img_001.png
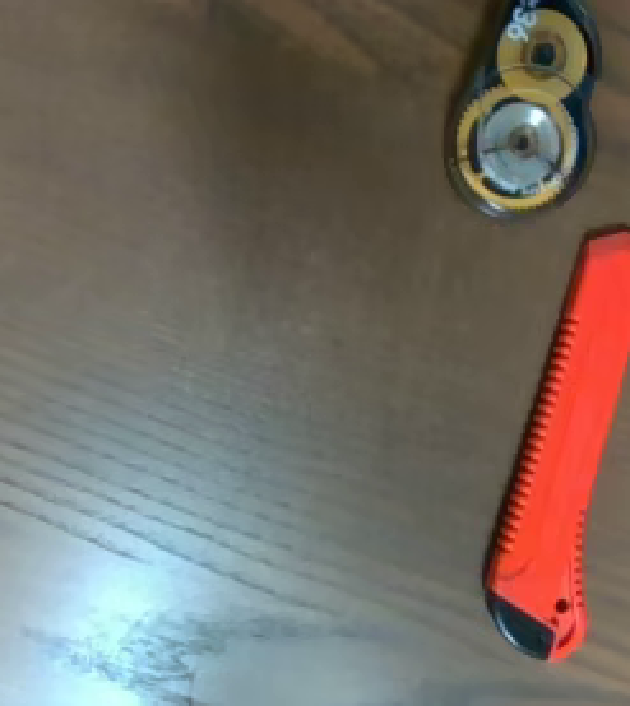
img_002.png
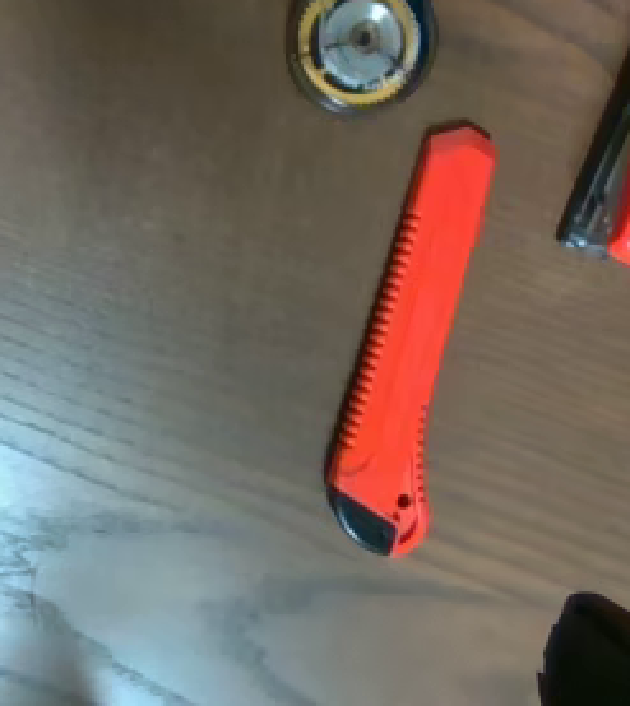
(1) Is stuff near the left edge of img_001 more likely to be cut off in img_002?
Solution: Yes.
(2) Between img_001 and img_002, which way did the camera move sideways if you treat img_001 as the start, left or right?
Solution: Right.
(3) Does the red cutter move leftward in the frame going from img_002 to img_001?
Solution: No.
